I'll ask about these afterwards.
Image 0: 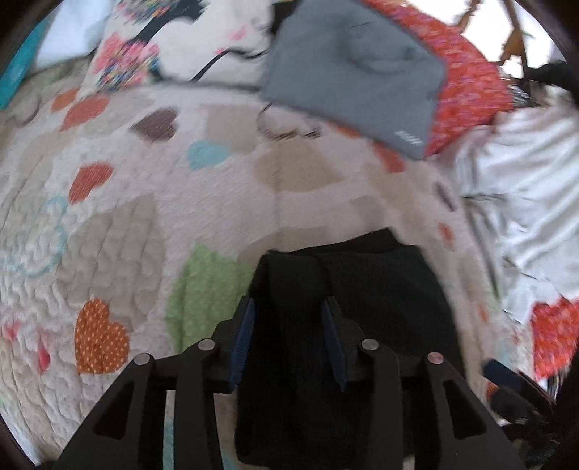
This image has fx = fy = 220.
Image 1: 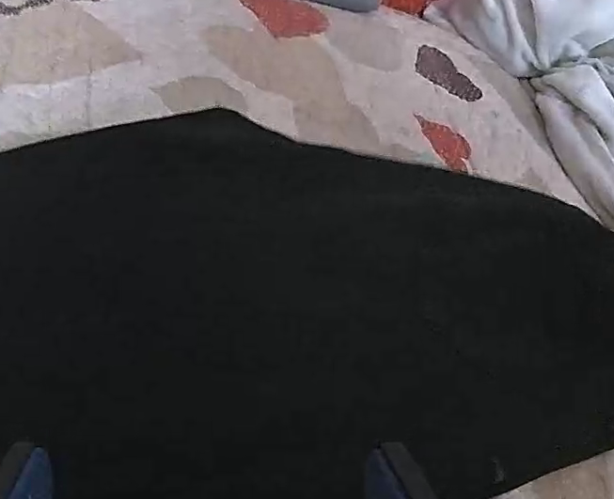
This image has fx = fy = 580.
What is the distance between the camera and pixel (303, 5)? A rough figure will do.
Looks like 51 centimetres.
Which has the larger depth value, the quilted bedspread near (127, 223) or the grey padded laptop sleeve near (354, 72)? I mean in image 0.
Farther: the grey padded laptop sleeve
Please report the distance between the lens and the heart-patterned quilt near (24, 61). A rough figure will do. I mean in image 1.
I'd estimate 31 centimetres.
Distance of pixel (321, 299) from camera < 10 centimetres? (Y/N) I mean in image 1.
N
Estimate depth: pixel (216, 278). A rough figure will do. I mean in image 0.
Roughly 17 centimetres.
